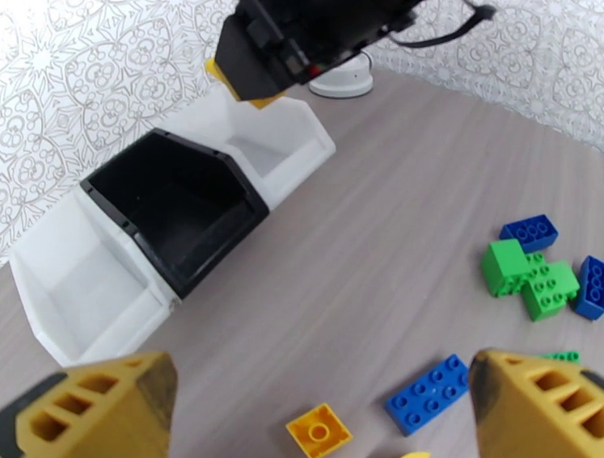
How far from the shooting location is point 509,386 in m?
0.067

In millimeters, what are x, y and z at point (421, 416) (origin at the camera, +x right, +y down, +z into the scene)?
(78, 127, 188)

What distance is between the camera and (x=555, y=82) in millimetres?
441

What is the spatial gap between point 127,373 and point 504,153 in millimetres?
487

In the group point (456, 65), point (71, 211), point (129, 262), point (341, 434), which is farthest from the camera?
point (456, 65)

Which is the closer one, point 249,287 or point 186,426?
point 186,426

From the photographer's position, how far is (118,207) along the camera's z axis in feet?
1.167

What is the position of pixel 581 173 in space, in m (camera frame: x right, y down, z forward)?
(0.420, -0.078, 0.363)

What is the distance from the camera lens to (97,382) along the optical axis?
0.071 meters

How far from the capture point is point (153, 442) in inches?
2.93

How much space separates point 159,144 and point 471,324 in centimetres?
38.2

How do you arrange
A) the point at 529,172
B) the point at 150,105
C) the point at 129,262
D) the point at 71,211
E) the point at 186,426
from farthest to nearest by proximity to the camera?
the point at 150,105 → the point at 529,172 → the point at 71,211 → the point at 129,262 → the point at 186,426

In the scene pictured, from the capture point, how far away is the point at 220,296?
29.6 cm

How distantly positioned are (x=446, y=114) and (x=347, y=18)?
405 mm

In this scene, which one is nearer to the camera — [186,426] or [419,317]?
[186,426]

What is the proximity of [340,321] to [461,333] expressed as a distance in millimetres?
102

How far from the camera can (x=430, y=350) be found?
24.0 cm

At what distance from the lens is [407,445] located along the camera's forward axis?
0.628 feet

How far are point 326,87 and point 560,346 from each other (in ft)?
1.649

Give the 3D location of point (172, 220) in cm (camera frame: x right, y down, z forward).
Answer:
(-14.8, -0.9, 36.5)

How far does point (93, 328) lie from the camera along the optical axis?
272mm

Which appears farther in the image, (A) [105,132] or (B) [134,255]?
(A) [105,132]

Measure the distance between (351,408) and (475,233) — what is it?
21.5 cm
